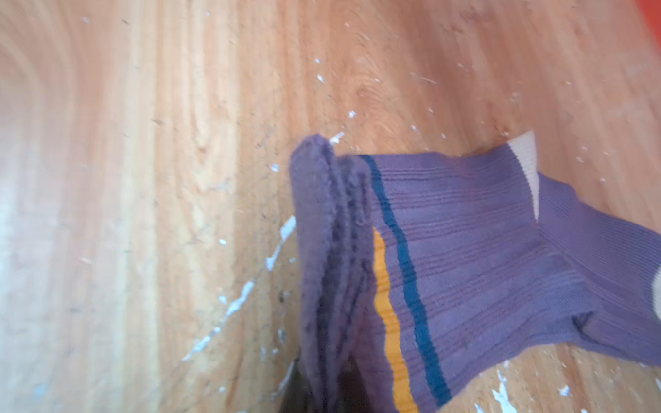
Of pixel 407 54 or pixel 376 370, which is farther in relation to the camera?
pixel 407 54

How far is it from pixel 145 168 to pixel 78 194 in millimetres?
20

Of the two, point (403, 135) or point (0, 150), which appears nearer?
point (0, 150)

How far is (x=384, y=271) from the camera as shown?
139 millimetres

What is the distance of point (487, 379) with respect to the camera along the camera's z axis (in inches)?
6.18

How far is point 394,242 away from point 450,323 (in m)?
0.040

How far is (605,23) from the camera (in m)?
0.389

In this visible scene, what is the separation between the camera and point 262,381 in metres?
0.114

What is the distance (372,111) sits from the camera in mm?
170

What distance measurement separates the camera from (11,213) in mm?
94

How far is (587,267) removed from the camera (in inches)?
7.98

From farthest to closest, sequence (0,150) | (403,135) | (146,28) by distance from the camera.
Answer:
(403,135)
(146,28)
(0,150)

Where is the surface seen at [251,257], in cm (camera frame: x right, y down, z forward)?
(-3.0, 1.7, 12.3)

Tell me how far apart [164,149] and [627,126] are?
0.416m

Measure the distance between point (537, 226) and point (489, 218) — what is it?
0.137ft

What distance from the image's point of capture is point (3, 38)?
10.2 centimetres

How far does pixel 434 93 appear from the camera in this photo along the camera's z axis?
199 millimetres

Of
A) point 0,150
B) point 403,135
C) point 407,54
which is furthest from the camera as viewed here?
point 407,54

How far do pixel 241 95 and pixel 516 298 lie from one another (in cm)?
15.9

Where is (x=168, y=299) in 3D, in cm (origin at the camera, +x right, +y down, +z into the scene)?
(-5.2, 2.7, 10.7)

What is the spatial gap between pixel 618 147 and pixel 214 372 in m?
0.371

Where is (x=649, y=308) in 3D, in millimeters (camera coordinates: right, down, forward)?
(204, 60, 220)

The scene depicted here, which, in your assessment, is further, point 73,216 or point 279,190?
point 279,190
